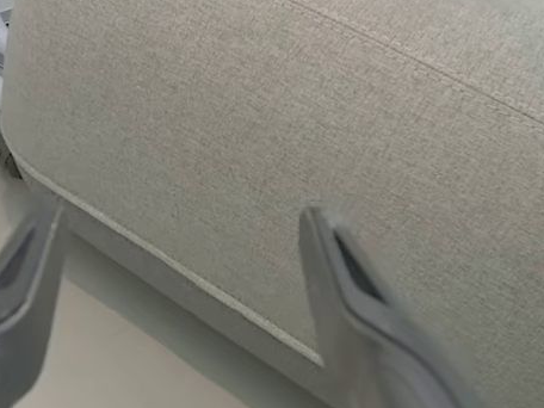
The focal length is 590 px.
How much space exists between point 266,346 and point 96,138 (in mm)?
204

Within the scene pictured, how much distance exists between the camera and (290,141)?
349 mm

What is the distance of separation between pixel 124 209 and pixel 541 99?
27.7cm

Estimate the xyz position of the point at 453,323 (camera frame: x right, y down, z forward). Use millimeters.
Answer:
(104, 69, 363)

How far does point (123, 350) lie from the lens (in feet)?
1.65

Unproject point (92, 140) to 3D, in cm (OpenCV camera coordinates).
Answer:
(-13.0, -4.8, 41.3)

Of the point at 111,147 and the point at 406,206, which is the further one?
the point at 111,147

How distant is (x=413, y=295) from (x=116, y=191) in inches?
8.56

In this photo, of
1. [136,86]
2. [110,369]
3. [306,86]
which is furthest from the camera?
[110,369]

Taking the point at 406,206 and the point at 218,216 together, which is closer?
the point at 406,206

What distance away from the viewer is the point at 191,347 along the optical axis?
1.741 ft

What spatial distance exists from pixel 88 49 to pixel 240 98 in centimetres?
11.6

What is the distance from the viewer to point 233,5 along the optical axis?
34.7 cm

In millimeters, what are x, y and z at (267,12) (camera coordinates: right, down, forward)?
(-2, -113, 345)

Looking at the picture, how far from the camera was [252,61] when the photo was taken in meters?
0.34

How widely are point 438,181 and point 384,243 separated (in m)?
0.05

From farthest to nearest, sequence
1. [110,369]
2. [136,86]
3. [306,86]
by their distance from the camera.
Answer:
[110,369] > [136,86] > [306,86]

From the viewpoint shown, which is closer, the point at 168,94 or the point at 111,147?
the point at 168,94

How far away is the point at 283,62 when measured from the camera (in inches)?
13.47

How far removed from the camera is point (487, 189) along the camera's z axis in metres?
0.33

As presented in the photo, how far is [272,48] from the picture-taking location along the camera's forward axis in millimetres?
343

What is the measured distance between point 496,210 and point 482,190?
0.01 metres

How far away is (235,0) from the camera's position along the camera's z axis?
13.67 inches
